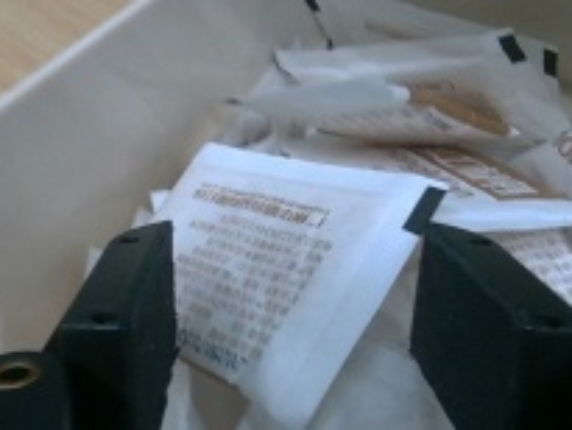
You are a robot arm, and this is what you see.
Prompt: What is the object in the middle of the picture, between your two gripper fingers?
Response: A white packet with printed text

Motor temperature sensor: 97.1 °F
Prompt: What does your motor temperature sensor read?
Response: 97.1 °F

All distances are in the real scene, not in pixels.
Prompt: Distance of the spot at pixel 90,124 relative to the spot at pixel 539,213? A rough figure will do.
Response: 9 cm

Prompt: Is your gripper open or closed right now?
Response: Open

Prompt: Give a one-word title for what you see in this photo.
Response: Packets

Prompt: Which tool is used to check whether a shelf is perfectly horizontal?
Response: A spirit level

